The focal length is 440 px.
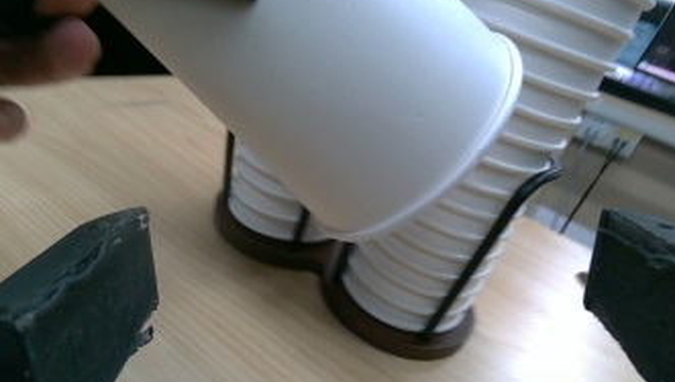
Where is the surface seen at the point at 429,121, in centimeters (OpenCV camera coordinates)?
(2.4, -1.8, 11.6)

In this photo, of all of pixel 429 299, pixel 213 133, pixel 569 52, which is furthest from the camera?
pixel 213 133

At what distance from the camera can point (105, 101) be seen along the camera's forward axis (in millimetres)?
452

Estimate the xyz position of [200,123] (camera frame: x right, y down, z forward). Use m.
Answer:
(-0.147, -0.072, 0.475)

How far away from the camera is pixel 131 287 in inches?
2.98

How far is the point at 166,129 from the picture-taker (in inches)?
17.09

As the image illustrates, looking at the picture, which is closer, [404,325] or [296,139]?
[296,139]

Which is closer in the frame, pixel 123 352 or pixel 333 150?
pixel 123 352

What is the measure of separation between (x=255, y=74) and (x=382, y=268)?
0.553ft

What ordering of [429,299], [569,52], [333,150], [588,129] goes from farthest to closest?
1. [588,129]
2. [429,299]
3. [569,52]
4. [333,150]

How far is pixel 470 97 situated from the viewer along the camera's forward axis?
4.66 inches

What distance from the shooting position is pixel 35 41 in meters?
0.13

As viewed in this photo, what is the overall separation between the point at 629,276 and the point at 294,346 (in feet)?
0.63

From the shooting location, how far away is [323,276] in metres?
0.29

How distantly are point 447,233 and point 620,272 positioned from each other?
0.495 feet

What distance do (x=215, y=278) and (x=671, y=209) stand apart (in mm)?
1553

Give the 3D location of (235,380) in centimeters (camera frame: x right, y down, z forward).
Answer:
(-4.9, 9.2, 21.1)

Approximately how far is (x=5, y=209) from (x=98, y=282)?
0.859 feet

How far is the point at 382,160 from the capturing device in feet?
0.39

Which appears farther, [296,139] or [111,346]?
[296,139]

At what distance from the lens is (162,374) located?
0.662 ft

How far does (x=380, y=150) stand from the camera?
0.386ft

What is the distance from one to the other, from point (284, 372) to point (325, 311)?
57 mm
